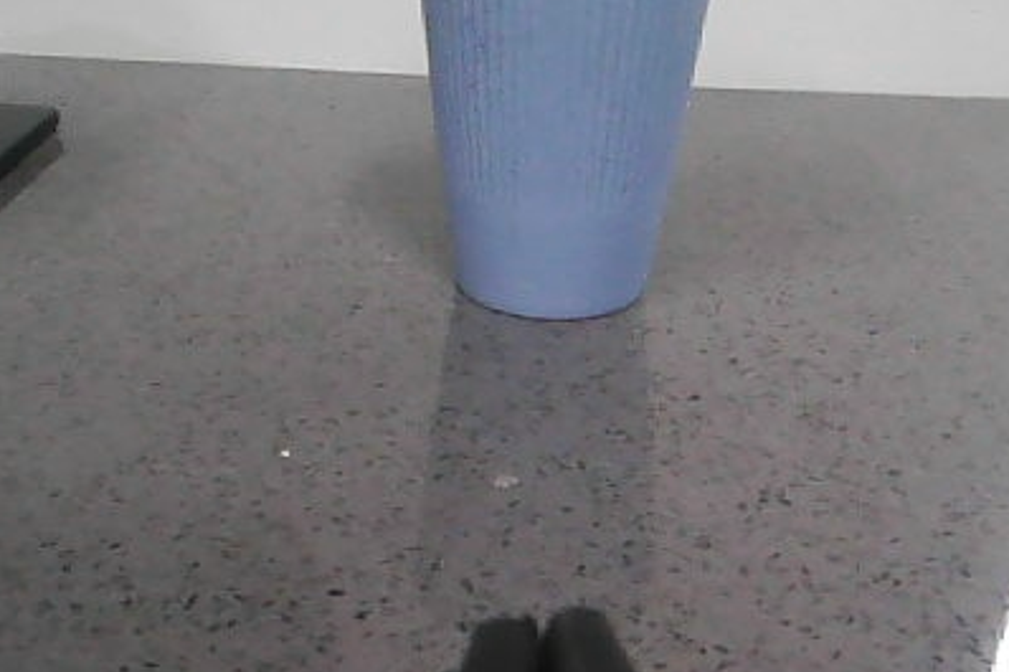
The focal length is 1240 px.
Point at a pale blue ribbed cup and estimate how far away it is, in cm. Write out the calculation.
Location: (569, 92)
Opposite edges: (432, 98), (688, 98)
Size in pixels = 688 - 432 = 256 px
Actual size ≈ 6.6 cm
Distance from the camera = focal length * actual size / size in pixels = 1240 * 6.6 / 256 = 32.0 cm
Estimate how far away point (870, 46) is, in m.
0.546
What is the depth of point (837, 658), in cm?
22.5
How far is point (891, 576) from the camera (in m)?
0.248
